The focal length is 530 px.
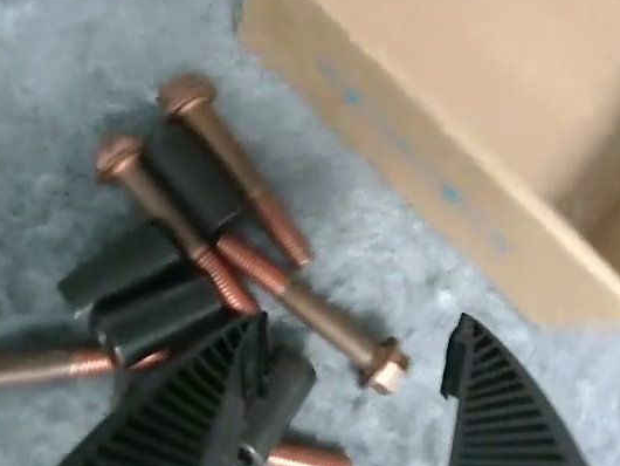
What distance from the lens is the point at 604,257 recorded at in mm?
187

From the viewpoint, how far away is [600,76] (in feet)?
0.722

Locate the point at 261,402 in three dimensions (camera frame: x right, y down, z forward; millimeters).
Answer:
(-14, 49, 152)

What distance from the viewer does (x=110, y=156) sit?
16.0 cm

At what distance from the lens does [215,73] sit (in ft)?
0.612

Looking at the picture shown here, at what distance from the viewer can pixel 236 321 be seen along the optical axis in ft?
0.389

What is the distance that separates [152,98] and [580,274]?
14.4 centimetres

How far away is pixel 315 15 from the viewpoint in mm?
146

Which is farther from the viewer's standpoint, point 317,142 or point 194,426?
point 317,142

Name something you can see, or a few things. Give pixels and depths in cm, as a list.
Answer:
- bolts (268, 211): 17.2 cm
- box (387, 123): 16.0 cm

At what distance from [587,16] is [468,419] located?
0.202 meters

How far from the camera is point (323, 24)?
5.77 inches

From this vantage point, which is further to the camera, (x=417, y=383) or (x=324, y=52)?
(x=417, y=383)

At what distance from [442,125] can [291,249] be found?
6.3cm

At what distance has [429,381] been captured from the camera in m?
0.183

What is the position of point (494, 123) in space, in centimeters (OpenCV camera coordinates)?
(7.1, -4.2, 20.5)

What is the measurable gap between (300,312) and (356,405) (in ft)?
0.121
